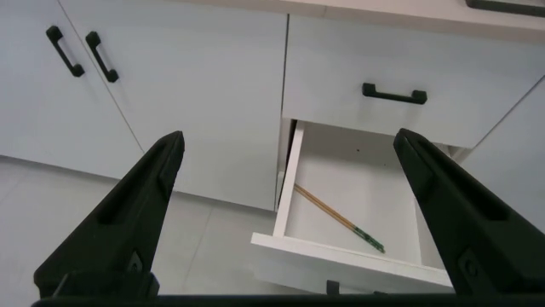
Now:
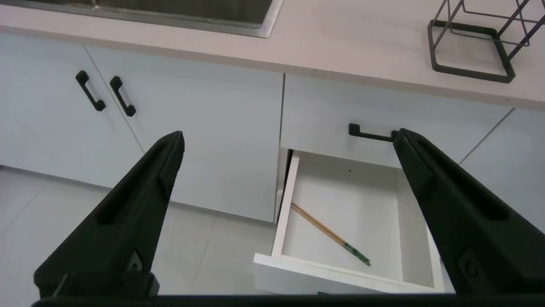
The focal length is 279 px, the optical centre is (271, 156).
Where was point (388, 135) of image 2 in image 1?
[408, 95]
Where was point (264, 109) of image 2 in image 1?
[263, 67]
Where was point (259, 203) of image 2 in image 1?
[258, 188]
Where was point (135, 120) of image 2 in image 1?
[119, 89]
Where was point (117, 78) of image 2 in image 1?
[94, 33]
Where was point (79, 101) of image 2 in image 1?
[55, 67]
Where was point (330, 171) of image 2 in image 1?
[337, 151]
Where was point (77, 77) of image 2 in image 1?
[47, 33]
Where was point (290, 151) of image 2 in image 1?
[294, 122]
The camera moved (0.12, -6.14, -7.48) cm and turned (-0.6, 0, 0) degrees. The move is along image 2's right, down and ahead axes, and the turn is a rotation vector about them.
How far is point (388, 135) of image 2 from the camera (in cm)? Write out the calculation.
Match in image 1: (408, 95)
Lens distortion: small
Without the rotation = (408, 95) rotated by (0.6, 0, 0) degrees = (408, 92)
Parallax in y = 92 - 135 = -43 px
Pixels from centre = 92 - 156 = -64 px
Depth = (focal length × move down - pixels from centre × move ahead) / parallax = (279 × (-6.14) - (-64) × (-7.48)) / (-43) = (-1713.06 - 478.72) / (-43) = -2191.78 / (-43) = 51.0 cm
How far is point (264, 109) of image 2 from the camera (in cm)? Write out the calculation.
Match in image 1: (263, 67)
Lens distortion: small
Without the rotation = (263, 67) rotated by (0.6, 0, 0) degrees = (263, 64)
Parallax in y = 64 - 109 = -45 px
Pixels from centre = 64 - 156 = -92 px
Depth = (focal length × move down - pixels from centre × move ahead) / parallax = (279 × (-6.14) - (-92) × (-7.48)) / (-45) = (-1713.06 - 688.16) / (-45) = -2401.22 / (-45) = 53.4 cm
